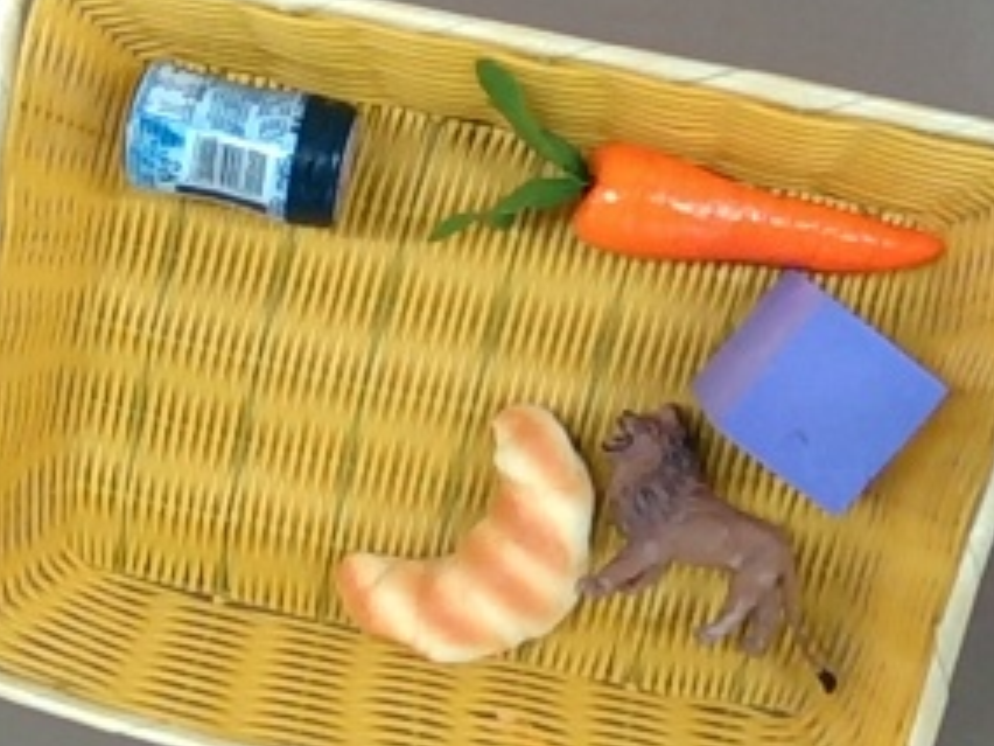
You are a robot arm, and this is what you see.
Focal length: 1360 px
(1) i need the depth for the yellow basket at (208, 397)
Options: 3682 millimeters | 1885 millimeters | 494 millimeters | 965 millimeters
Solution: 494 millimeters
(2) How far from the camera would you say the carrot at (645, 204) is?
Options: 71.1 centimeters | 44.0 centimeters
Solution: 44.0 centimeters
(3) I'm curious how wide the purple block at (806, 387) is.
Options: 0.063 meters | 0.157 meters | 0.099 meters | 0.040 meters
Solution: 0.063 meters
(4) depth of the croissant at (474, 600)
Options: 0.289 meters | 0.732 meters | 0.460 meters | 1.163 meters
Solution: 0.460 meters
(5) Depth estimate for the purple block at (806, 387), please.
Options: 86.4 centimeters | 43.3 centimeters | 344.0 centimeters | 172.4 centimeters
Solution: 43.3 centimeters
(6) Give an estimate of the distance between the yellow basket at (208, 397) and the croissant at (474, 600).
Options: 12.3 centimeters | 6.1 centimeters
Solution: 12.3 centimeters
